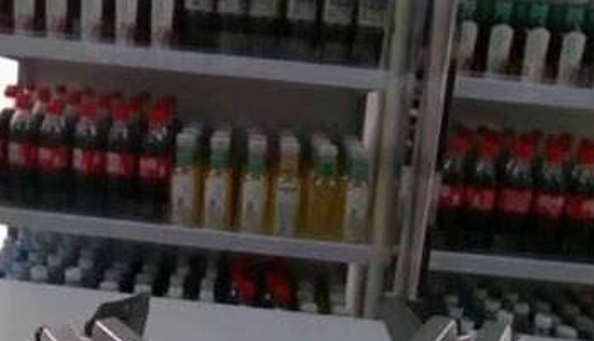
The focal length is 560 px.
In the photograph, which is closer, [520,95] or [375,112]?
[520,95]

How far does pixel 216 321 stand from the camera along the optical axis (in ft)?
1.96

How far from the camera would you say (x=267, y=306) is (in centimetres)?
121.0

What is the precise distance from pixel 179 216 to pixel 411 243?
1.542 feet

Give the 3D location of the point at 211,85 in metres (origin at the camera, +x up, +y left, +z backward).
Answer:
(0.223, 0.229, -1.460)

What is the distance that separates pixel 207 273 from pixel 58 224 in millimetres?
362

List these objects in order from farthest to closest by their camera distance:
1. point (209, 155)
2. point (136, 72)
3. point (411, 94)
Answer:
1. point (136, 72)
2. point (209, 155)
3. point (411, 94)

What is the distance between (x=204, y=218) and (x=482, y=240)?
1.942 feet

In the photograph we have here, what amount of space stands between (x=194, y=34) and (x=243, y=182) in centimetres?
32.3

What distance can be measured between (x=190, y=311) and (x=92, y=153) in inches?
24.74

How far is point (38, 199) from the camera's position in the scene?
1142 millimetres

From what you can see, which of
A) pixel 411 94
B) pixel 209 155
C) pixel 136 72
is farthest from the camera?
pixel 136 72

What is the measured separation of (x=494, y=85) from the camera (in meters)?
1.17

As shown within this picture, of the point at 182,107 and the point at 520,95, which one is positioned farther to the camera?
the point at 182,107

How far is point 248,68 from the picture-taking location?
112.5cm

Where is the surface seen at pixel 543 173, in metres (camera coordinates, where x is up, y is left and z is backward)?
(-0.007, -0.507, -1.223)

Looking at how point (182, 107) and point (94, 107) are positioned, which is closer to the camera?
point (94, 107)

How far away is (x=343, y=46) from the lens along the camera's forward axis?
1.19 meters

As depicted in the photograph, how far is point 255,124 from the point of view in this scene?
1.48 metres

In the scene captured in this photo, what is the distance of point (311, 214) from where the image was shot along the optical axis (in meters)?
1.19

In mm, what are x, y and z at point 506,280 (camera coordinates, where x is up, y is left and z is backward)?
(-276, -519, -1469)

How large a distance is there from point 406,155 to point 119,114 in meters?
0.59

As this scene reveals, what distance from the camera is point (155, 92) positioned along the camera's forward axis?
144.4 centimetres
